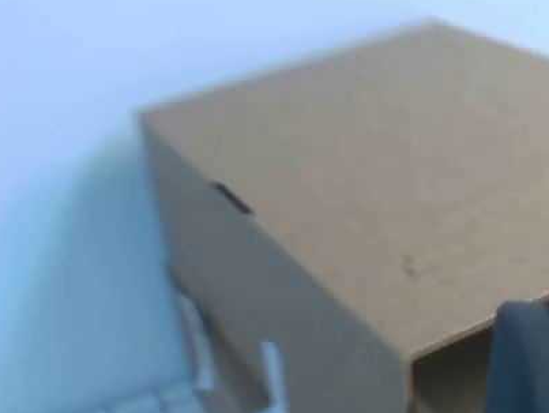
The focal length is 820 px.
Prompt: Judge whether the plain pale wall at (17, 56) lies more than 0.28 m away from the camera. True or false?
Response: true

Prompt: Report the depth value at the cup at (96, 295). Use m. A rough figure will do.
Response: not found

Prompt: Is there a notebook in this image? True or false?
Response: false

